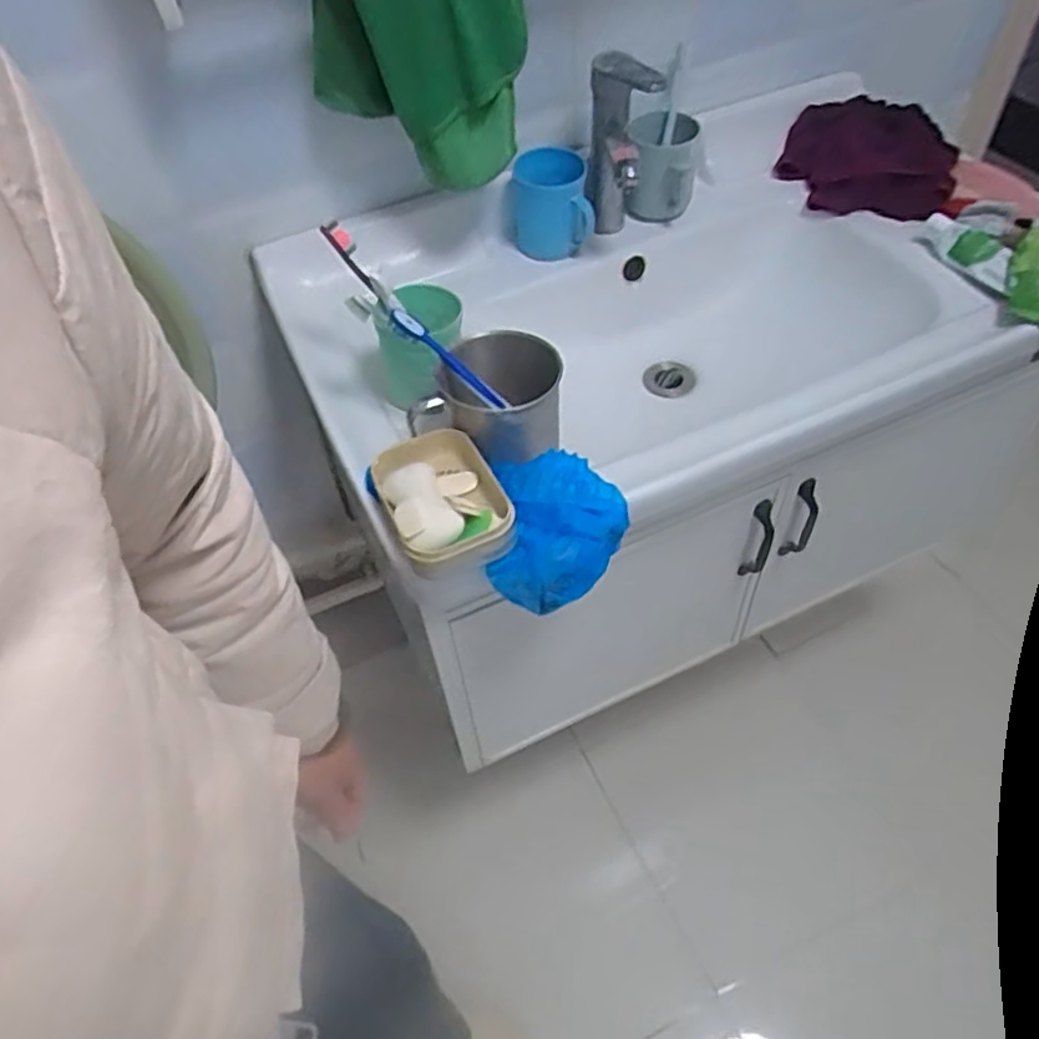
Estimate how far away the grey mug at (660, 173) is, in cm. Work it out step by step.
Edge pixels: (664, 112), (664, 223)
Physical size ~ 12.4 cm
Apparent size = 223 - 112 = 111 px
Focal length ~ 770 px
Depth = focal length * physical size / apparent size = 770 * 12.4 / 111 = 86.0 cm
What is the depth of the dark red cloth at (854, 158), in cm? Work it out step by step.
Edge pixels: (776, 161), (958, 161)
Physical size ~ 21.3 cm
Apparent size = 958 - 776 = 182 px
Depth = focal length * physical size / apparent size = 770 * 21.3 / 182 = 90.1 cm
